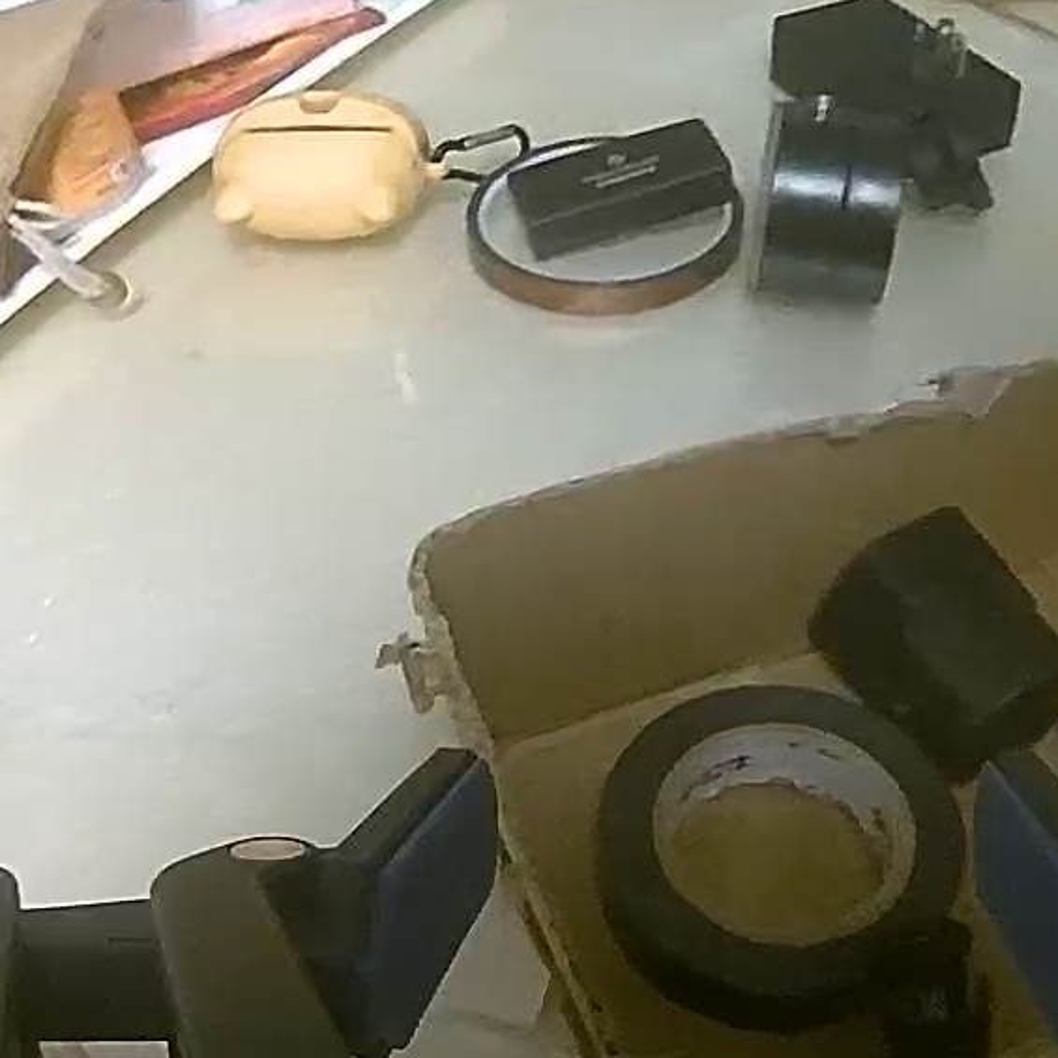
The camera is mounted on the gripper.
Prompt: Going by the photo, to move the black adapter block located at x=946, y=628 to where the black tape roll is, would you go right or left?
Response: Left.

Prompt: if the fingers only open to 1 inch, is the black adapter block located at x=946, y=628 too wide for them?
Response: Yes.

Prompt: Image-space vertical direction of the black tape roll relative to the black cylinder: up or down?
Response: Down.

